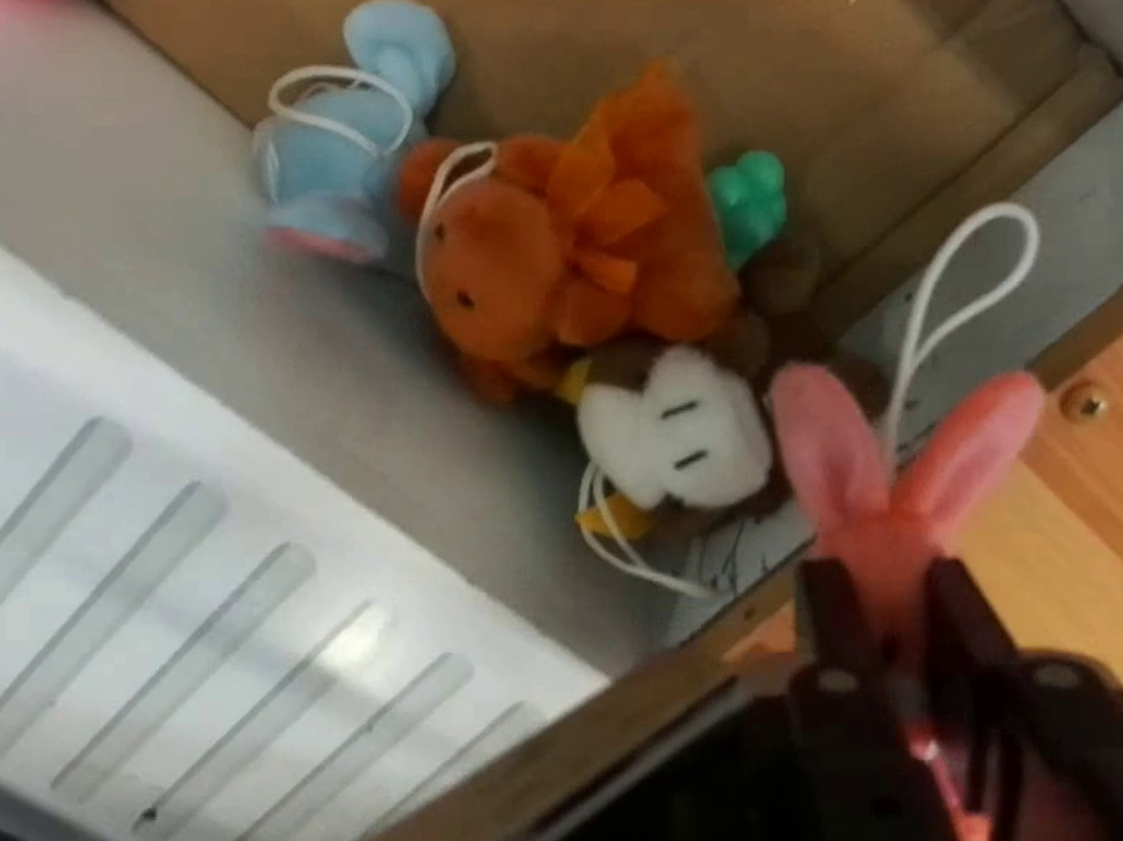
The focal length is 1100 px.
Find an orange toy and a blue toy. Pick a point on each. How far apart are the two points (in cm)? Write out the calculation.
Orange toy: at (568, 234), depth ≈ 20.2 cm
Blue toy: at (336, 136), depth ≈ 21.5 cm
Gap in the image plane ≈ 5.2 cm
Depth gap = 21.5 - 20.2 = 1.3 cm
Total distance = √(gap in the image plane² + depth gap²) = √(5.2² + 1.3²) = 5.4 cm
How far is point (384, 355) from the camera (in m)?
0.211
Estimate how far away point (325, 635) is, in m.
0.194
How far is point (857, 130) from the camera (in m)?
0.246
